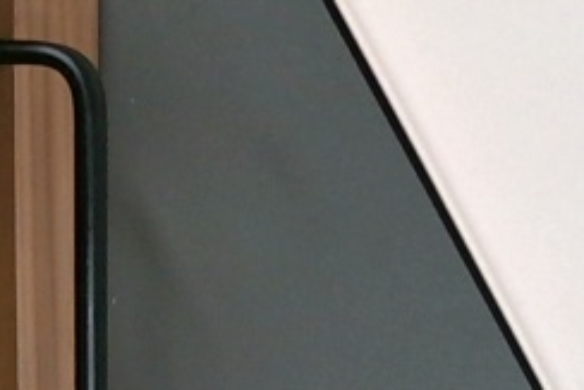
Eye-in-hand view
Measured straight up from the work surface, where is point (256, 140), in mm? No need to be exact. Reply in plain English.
Measured up from the work surface, point (256, 140) is at 0 mm.
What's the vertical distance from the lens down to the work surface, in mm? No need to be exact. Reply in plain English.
The lens's height over the work surface is 384 mm.
